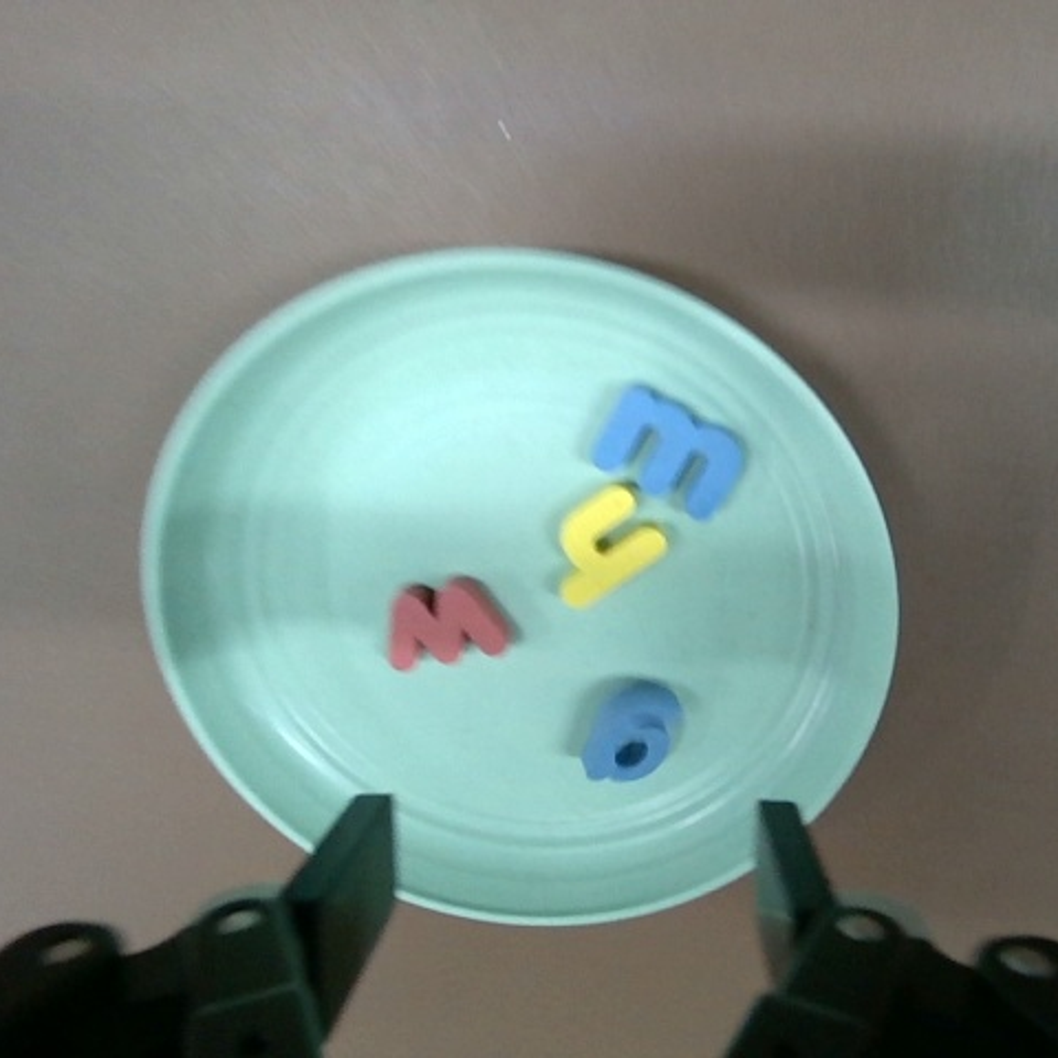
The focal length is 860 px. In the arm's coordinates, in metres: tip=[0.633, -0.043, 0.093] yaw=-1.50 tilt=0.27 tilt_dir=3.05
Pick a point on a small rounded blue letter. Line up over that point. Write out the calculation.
Small rounded blue letter: at (631, 728)
Spot straight below the gripper: (606, 640)
Gap right in the image ≈ 0.007 m
Gap up in the image ≈ -0.026 m
Image right, in the arm's axes = (cos(yaw), sin(yaw)) = (cos(-1.50), sin(-1.50)) = (0.071, -0.997)
Image up, in the arm's axes = (-sin(yaw), cos(yaw)) = (0.997, 0.071)
Move = gap right × image right + gap up × image up = 0.007 × (0.071, -0.997) + (-0.026) × (0.997, 0.071) = (-0.025, -0.009) m
Target = tip + move = (0.633, -0.043) + (-0.025, -0.009) = (0.608, -0.052) m
Length of the move = √((-0.025)² + (-0.009)²) = 0.027 m
Already lined up (within 0.02 m)? 0.027 ≥ 0.02, so no
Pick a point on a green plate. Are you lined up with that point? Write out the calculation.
Green plate: at (250, 441)
Spot straight below the gripper: (606, 640)
Gap right in the image ≈ -0.092 m
Gap up in the image ≈ 0.064 m
Image right, in the arm's axes = (cos(yaw), sin(yaw)) = (cos(-1.50), sin(-1.50)) = (0.071, -0.997)
Image up, in the arm's axes = (-sin(yaw), cos(yaw)) = (0.997, 0.071)
Move = gap right × image right + gap up × image up = -0.092 × (0.071, -0.997) + 0.064 × (0.997, 0.071) = (0.057, 0.096) m
Target = tip + move = (0.633, -0.043) + (0.057, 0.096) = (0.690, 0.053) m
Length of the move = √(0.057² + 0.096²) = 0.112 m
Lined up (within 0.02 m)? 0.112 ≥ 0.02, so no
